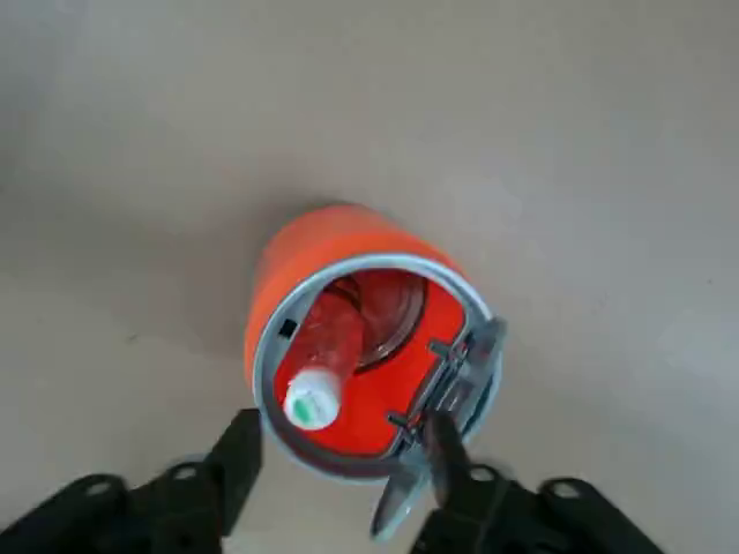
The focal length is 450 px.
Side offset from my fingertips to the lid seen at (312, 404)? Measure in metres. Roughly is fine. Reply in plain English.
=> I need to move sideways to line up with the lid seen at (312, 404), and the move is 0.03 metres left.
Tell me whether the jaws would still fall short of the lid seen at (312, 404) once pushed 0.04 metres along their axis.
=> Yes
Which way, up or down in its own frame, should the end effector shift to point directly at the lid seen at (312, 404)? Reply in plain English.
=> For pointing at the lid seen at (312, 404), the required vertical shift in the tool frame is down.
